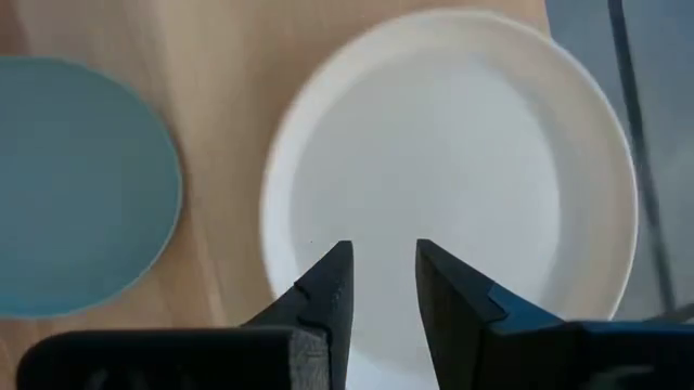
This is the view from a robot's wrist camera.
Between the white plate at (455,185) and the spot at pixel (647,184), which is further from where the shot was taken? spot at pixel (647,184)
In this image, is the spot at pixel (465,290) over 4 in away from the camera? No
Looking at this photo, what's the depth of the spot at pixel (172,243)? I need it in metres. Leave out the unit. 0.287
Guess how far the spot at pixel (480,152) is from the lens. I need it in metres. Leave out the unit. 0.174
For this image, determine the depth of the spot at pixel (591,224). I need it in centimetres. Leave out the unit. 17.8
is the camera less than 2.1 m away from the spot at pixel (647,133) Yes
